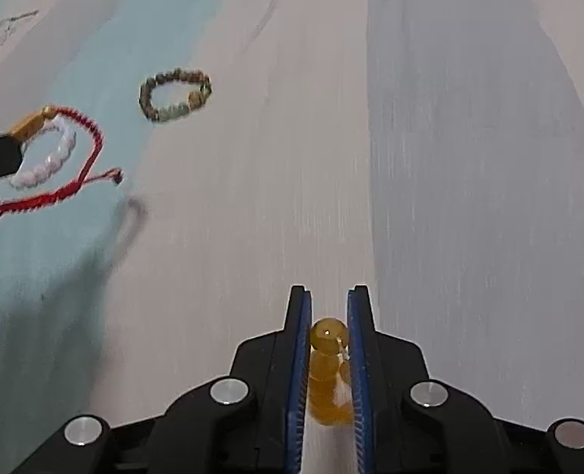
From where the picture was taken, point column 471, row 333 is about 20.1 centimeters away.
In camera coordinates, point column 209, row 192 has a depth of 27.4 centimeters.
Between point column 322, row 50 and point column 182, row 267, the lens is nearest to point column 182, row 267.
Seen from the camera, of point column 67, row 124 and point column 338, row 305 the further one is point column 67, row 124.
